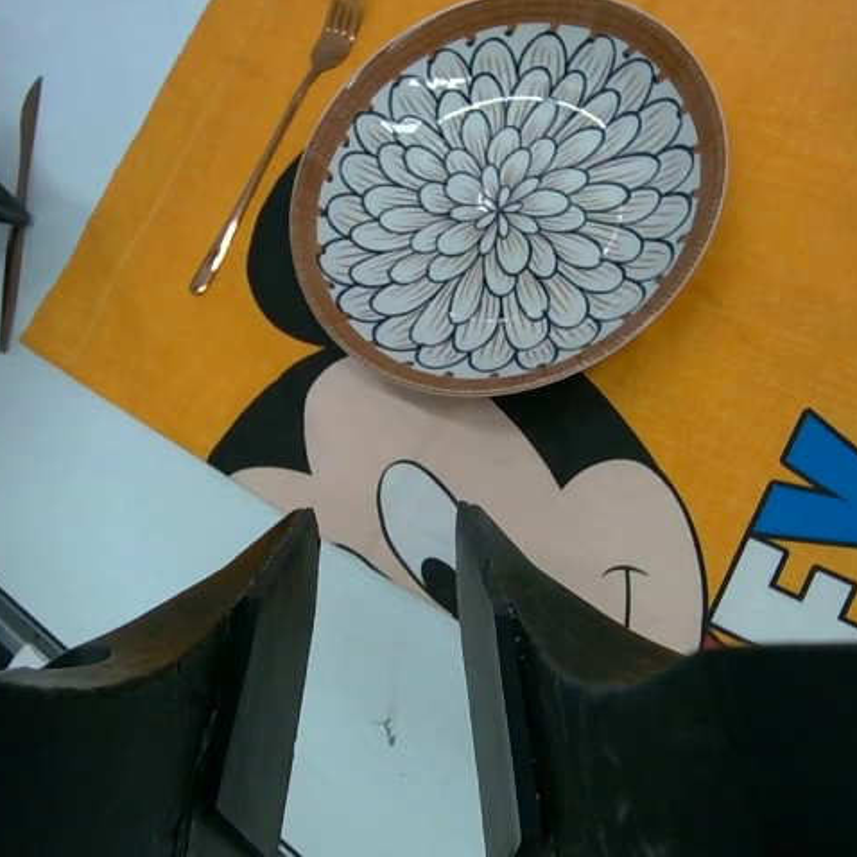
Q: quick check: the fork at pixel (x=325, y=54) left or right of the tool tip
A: left
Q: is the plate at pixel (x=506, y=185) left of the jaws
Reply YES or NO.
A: NO.
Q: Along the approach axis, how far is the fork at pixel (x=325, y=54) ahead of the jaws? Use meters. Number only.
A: 0.360
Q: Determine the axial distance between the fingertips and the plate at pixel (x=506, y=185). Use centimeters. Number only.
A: 24.1
